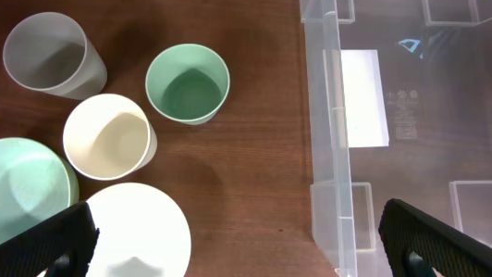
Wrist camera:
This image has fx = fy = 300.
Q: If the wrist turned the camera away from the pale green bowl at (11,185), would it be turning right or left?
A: Right.
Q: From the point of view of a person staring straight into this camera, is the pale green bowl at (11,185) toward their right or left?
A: Right.
